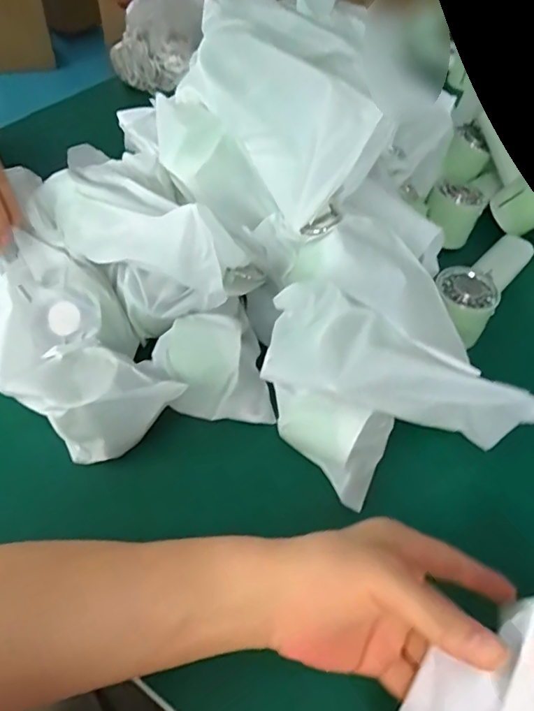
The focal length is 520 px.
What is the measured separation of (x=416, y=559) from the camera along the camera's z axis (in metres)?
0.33

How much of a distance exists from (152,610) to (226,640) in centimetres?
4.6

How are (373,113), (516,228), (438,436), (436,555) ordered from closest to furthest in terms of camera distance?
1. (436,555)
2. (373,113)
3. (438,436)
4. (516,228)

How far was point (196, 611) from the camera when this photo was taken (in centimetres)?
29.7

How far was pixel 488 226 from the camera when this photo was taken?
0.64 m

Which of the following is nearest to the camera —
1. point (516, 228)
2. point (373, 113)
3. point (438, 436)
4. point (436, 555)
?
point (436, 555)

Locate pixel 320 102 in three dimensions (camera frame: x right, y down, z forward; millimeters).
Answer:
(40, -190, 389)

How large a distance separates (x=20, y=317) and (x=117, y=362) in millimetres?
102

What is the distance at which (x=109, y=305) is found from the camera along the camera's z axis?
464 millimetres

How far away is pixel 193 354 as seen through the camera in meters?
0.45

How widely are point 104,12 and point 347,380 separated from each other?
6.811 feet

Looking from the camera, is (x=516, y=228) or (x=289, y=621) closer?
(x=289, y=621)

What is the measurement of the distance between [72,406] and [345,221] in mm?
261

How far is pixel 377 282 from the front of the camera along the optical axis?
1.348 feet

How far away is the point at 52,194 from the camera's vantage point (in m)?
0.45

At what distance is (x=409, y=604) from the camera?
27.2cm

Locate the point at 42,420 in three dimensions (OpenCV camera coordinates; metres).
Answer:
(-0.356, 0.104, 0.825)

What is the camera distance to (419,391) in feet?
1.29

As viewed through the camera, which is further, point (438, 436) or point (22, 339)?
point (438, 436)

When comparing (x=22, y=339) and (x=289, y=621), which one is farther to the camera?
(x=22, y=339)

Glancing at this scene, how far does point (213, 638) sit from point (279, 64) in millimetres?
407

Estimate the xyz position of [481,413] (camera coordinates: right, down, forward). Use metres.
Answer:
(0.164, 0.045, 0.397)

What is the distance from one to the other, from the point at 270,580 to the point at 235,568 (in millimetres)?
22
